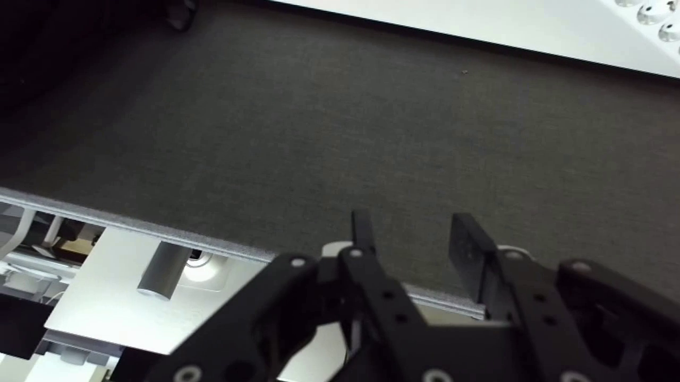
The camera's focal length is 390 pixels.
Prompt: Please report the distance between the lens and the grey partition @ column 319, row 133.
(A) 26.2 centimetres (B) 37.3 centimetres (C) 18.4 centimetres (D) 53.1 centimetres
Response: D

Prompt: From where the camera stands, is the point at column 278, row 163 or the point at column 224, row 319 closer?
(A) the point at column 224, row 319 (B) the point at column 278, row 163
Response: A

Prompt: Measure the point at column 224, row 319 to the grey partition @ column 319, row 133, straight line.
(A) 45.2 centimetres (B) 20.7 centimetres
Response: A

Prompt: Which is farther out, the point at column 195, row 315 or the point at column 220, row 106?
(A) the point at column 220, row 106 (B) the point at column 195, row 315
Response: B

Prompt: the depth at the point at column 150, row 101?
(A) 28.6 centimetres (B) 55.3 centimetres
Response: B

Prompt: How far would I have to move to get from the point at column 628, row 164 to the point at column 195, row 315 in a straight line?
(A) 29.9 centimetres (B) 72.9 centimetres (C) 19.1 centimetres (D) 46.7 centimetres
Response: B

